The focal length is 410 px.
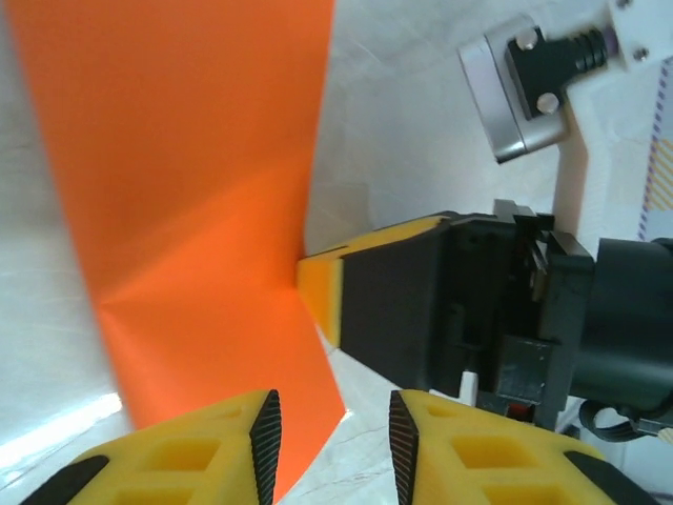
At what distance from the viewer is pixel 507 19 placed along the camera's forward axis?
24.0cm

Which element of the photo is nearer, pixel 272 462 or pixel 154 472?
pixel 154 472

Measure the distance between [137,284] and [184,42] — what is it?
82mm

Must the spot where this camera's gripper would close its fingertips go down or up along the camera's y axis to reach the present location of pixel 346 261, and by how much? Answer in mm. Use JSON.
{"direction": "up", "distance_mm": 33}

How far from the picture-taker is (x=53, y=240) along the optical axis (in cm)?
12.3

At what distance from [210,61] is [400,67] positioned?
9.5 cm

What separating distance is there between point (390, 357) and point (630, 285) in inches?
3.07

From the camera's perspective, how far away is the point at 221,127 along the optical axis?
0.147 m

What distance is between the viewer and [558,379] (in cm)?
10.7

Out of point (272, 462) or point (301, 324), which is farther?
point (301, 324)

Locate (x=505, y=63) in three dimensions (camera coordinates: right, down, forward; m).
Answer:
(0.052, -0.056, 0.121)

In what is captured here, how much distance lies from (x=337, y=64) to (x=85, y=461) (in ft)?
0.533

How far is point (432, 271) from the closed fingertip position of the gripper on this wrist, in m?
0.060

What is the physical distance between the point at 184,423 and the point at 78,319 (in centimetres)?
8.2

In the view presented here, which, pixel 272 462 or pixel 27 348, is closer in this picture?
pixel 272 462

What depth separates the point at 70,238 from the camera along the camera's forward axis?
0.126 m

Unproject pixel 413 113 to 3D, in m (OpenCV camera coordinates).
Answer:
(0.042, -0.071, 0.207)

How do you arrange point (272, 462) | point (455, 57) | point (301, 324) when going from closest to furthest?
1. point (272, 462)
2. point (301, 324)
3. point (455, 57)

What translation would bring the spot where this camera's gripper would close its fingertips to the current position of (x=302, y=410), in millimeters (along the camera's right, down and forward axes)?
(-14, 41, 107)

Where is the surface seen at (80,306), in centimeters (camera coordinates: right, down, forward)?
(-8.0, 1.7, 13.1)

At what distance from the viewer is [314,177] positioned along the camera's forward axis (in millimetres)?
178

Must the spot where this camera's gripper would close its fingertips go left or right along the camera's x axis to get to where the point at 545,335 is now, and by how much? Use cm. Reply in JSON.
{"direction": "right", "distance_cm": 5.5}

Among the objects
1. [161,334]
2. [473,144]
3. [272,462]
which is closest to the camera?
[272,462]

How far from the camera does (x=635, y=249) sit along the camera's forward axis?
13.2 cm

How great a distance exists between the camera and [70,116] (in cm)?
11.9

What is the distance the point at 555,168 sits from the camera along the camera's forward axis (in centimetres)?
31.4

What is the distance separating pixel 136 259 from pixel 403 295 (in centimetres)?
9.0
